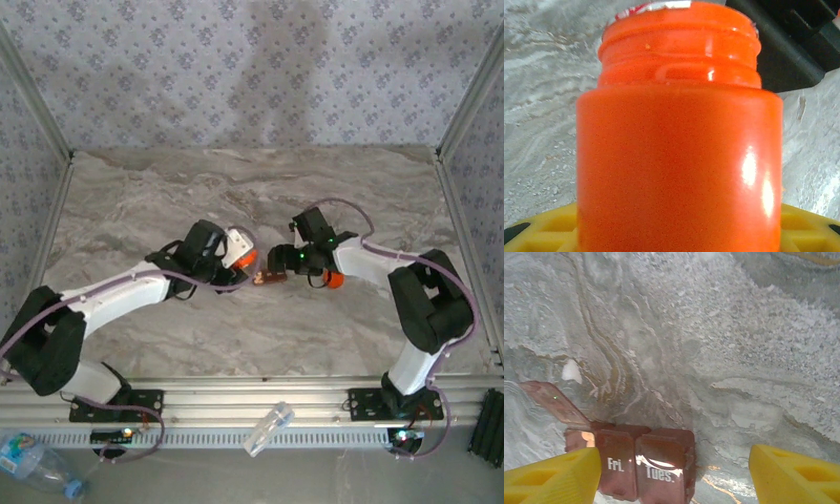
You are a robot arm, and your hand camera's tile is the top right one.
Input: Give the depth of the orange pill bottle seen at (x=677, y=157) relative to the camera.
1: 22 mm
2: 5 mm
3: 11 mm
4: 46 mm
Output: 4
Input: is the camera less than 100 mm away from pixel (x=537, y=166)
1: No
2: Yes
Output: 1
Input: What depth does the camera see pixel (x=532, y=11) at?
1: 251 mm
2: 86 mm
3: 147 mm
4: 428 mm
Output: 1
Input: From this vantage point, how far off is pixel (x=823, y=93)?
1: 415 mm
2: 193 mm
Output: 2
